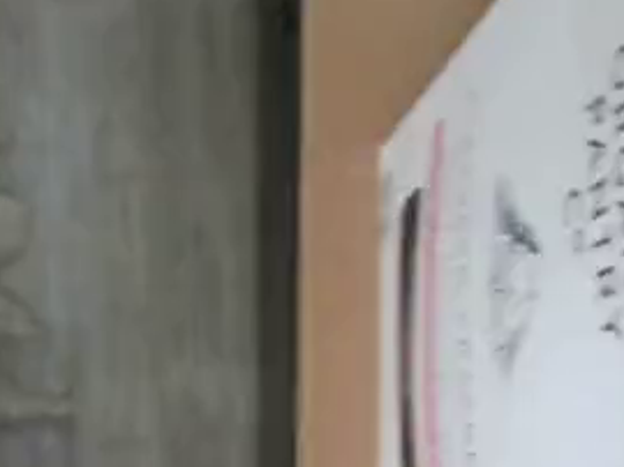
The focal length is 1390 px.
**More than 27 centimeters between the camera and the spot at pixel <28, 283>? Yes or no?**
yes

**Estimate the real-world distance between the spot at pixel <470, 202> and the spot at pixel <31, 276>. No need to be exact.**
18 centimeters

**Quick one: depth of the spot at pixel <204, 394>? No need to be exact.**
43 centimeters

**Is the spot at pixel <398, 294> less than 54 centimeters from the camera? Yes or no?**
yes

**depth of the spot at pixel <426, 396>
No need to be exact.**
31 centimeters

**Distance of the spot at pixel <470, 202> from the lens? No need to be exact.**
29 centimeters

